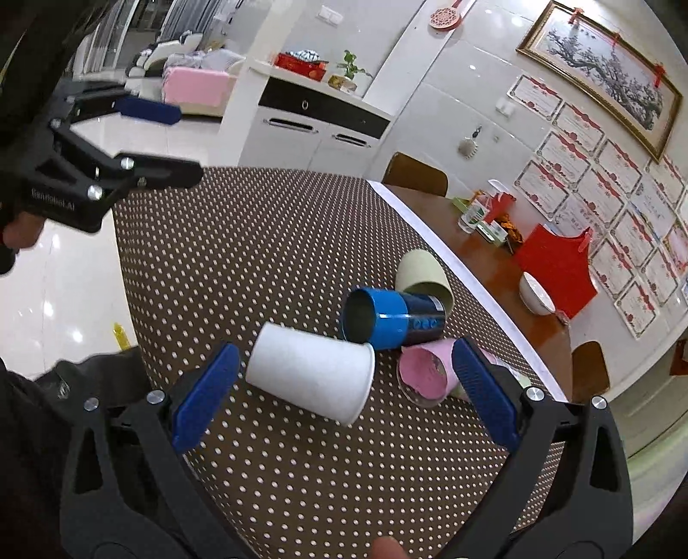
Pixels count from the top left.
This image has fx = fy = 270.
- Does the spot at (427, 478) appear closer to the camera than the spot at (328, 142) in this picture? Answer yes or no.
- Yes
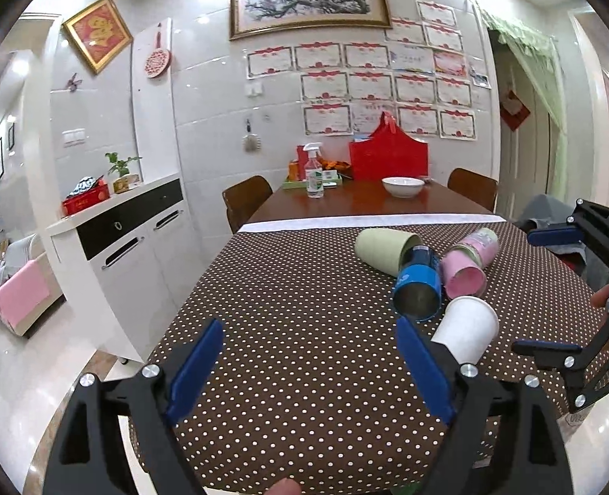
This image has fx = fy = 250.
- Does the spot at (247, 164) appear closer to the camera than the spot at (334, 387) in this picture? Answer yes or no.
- No
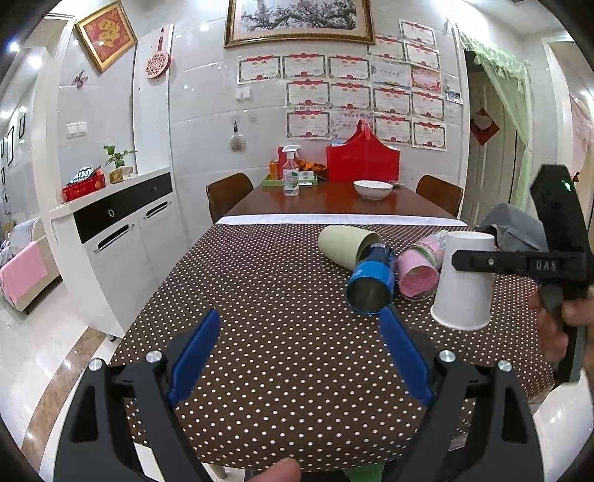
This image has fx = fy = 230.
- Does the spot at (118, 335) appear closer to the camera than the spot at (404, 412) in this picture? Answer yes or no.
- No
